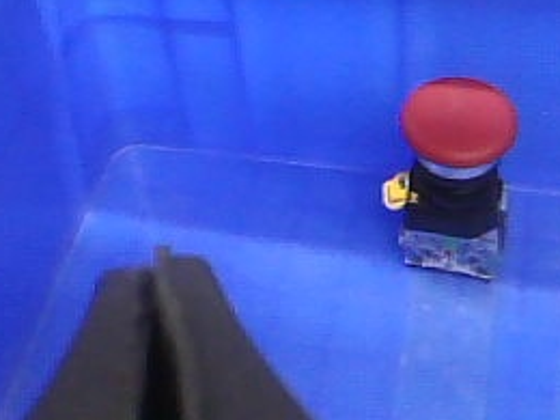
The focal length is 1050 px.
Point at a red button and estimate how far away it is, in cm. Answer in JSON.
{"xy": [459, 121], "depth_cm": 34.4}
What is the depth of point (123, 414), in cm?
8.3
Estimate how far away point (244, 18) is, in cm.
38.7
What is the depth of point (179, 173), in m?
0.44
